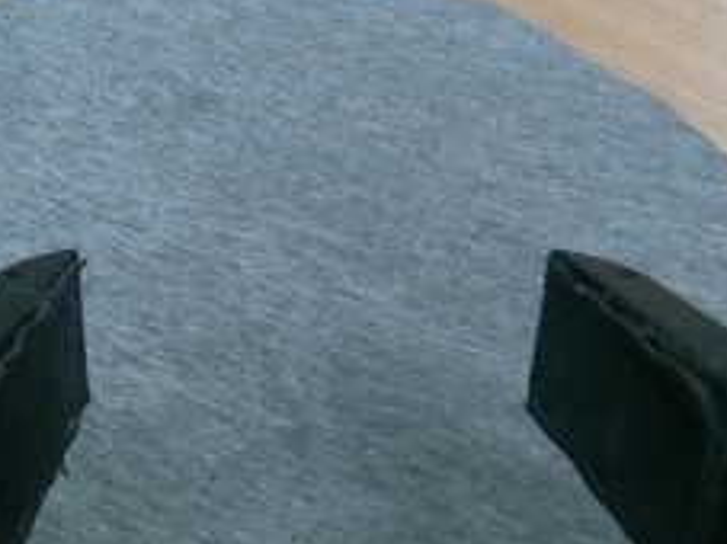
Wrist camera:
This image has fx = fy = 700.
Q: For this image, is the grey hat near 264,187 less than 330 millimetres away from the camera? Reply YES or NO.
A: YES
Q: For this image, is the spot at pixel 501,88 less than 80 millimetres away from the camera? Reply YES or NO.
A: NO
Q: For this image, is the spot at pixel 283,392 less than 200 millimetres away from the camera? Reply YES or NO.
A: YES
Q: For this image, is the spot at pixel 523,395 less than 300 millimetres away from the camera? Reply YES or NO.
A: YES
Q: For this image, is the spot at pixel 475,84 less than 320 millimetres away from the camera? Reply YES or NO.
A: YES
Q: For this image, is the spot at pixel 526,248 less than 89 millimetres away from the camera? Reply YES or NO.
A: NO
